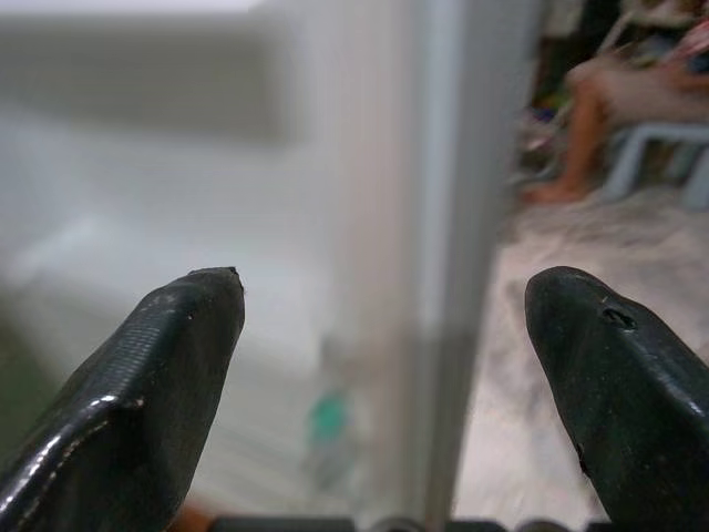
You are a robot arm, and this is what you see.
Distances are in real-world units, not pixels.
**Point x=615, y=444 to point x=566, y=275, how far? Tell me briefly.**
Around 3.6cm.

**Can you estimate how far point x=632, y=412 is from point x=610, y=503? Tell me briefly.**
roughly 1.7cm

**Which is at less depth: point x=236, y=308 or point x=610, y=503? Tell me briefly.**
Should be point x=610, y=503.

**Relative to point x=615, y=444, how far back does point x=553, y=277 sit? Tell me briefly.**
2.8cm behind.

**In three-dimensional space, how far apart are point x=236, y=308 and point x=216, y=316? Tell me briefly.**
Looks like 1.4cm.

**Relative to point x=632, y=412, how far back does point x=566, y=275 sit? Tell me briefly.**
Point x=566, y=275 is 2.8cm farther back.

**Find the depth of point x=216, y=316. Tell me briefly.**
8.5cm from the camera.

